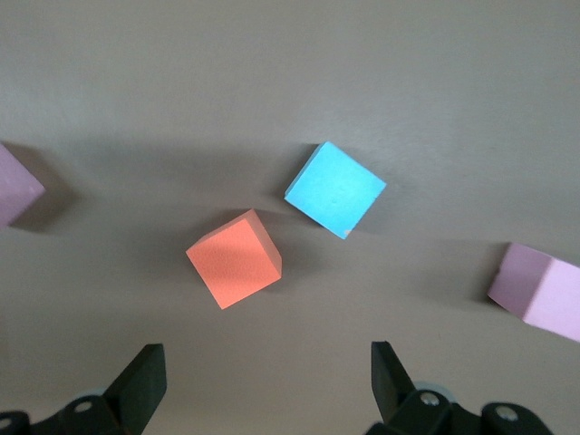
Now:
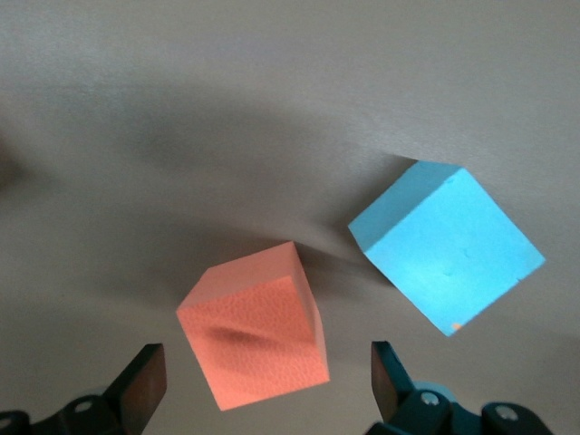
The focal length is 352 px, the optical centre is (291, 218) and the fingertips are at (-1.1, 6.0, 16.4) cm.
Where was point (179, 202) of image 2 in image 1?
[178, 197]
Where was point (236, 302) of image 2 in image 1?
[218, 239]
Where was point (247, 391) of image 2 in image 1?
[234, 292]
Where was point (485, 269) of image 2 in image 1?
[354, 195]
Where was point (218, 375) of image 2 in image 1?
[216, 285]
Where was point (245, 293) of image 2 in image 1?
[223, 233]
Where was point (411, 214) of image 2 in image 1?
[306, 171]
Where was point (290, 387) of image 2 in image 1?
[258, 285]
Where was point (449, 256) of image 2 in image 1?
[332, 191]
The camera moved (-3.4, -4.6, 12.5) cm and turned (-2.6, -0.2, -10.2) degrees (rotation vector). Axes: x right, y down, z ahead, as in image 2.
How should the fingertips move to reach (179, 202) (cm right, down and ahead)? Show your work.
Match in image 1: (178, 197)
Lens distortion: small
With the camera's turn undone = (178, 197) rotated by (2.6, 0.2, 10.2) degrees = (186, 161)
Shift in y = 161 - 202 = -41 px
Pixels from centre = 161 - 218 = -57 px
Depth = (focal length * move down - pixels from centre * move ahead) / shift = (352 * (-4.6) - (-57) * 12.5) / (-41) = (-1619.2 - (-712.5)) / (-41) = -906.7 / (-41) = 22.1 cm
Right of the camera = (x - centre x) * depth / focal length = (179 - 291) * 22.1 / 352 = -7.0 cm
Down from the camera = (y - centre y) * depth / focal length = (202 - 218) * 22.1 / 352 = -1.0 cm
Offset = (right, down, depth) - fingertips = (-7.0, -1.0, 22.1) - (-1.1, 6.0, 16.4) = (-5.9, -7.0, 5.7) cm
Between the fingers? no
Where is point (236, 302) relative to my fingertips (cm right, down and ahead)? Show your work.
Match in image 1: (218, 239)
Lens distortion: small
With the camera's turn undone = (218, 239) rotated by (2.6, 0.2, 10.2) degrees = (218, 210)
Shift in y = 210 - 302 = -92 px
Pixels from centre = 210 - 218 = -8 px
Depth = (focal length * move down - pixels from centre * move ahead) / shift = (352 * (-4.6) - (-8) * 12.5) / (-92) = (-1619.2 - (-100)) / (-92) = -1519.2 / (-92) = 16.5 cm
Right of the camera = (x - centre x) * depth / focal length = (236 - 291) * 16.5 / 352 = -2.6 cm
Down from the camera = (y - centre y) * depth / focal length = (302 - 218) * 16.5 / 352 = 3.9 cm
Offset = (right, down, depth) - fingertips = (-2.6, 3.9, 16.5) - (-1.1, 6.0, 16.4) = (-1.5, -2.1, 0.1) cm
Between the fingers? no
